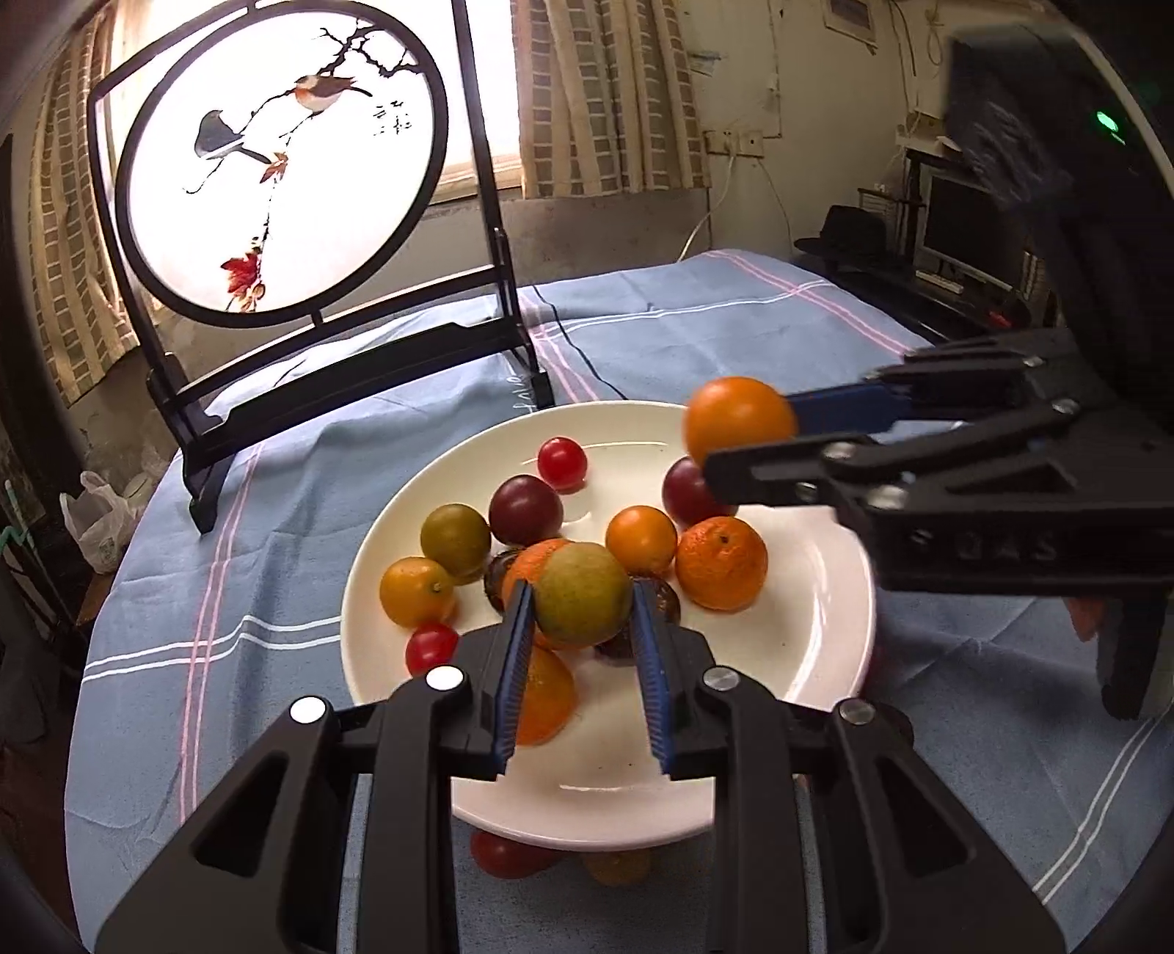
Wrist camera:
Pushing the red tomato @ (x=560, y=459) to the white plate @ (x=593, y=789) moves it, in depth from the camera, closer
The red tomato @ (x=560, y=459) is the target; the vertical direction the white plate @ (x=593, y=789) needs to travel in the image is up.
